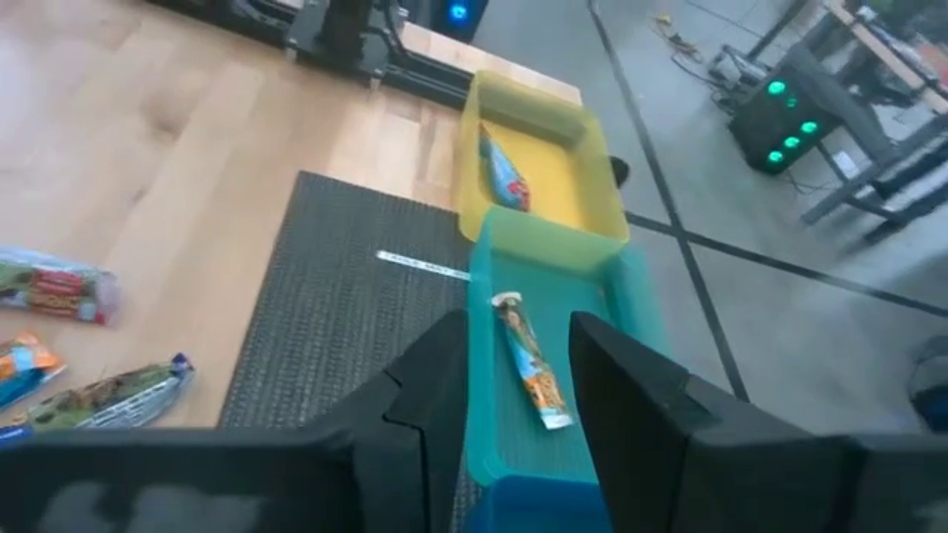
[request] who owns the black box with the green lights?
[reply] can't tell from the photo
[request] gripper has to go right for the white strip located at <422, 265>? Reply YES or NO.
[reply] NO
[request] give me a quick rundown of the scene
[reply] A black gripper is over a wooden surface with a dark woven mat and a row of yellow, teal and blue bins. Wrapped snack-style packets lie on the wood at left, and there's one each in the yellow and teal bins. A grey floor and a black box with green lights are in the background.
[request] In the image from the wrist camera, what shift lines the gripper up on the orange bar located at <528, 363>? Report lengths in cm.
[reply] right 3.8 centimeters; down 18.2 centimeters
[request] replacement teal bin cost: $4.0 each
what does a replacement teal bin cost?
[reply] A replacement teal bin costs $4.0.
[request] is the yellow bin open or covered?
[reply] It's open at the top.
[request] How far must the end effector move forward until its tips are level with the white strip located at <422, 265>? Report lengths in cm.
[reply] about 35.9 centimeters
